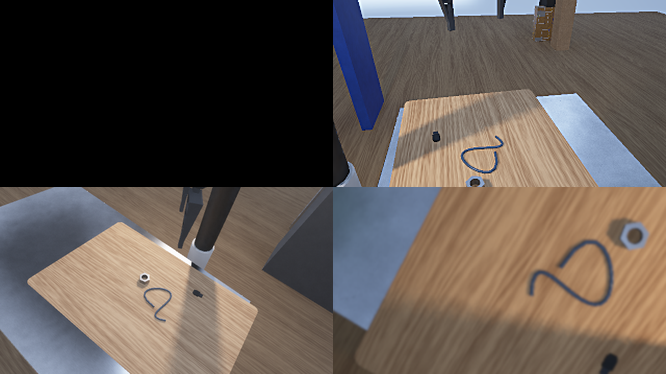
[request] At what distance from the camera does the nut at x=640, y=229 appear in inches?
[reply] 13.8
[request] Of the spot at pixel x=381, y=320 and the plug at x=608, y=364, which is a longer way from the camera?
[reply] spot at pixel x=381, y=320
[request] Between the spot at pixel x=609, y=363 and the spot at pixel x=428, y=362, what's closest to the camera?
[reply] spot at pixel x=609, y=363
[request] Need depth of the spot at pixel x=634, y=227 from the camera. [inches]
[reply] 13.8
